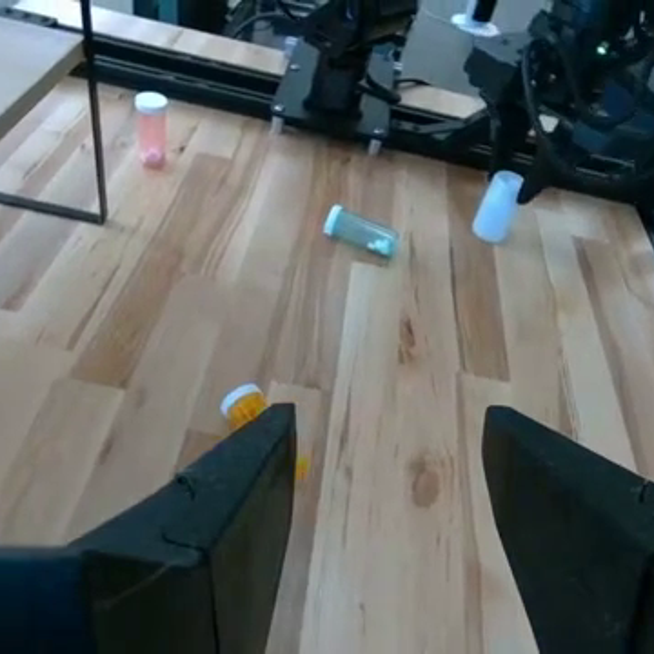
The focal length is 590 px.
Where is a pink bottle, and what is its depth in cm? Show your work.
Pixel: (151, 102)
Opposite edges: (151, 93), (151, 166)
Size in the image = 166 − 93 = 73 px
True size ≈ 6.2 cm
Distance from the camera = focal length × true size / size in the image = 590 × 6.2 / 73 = 50.1 cm
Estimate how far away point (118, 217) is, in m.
0.479
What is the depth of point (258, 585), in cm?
7.7
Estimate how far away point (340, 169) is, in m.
0.589
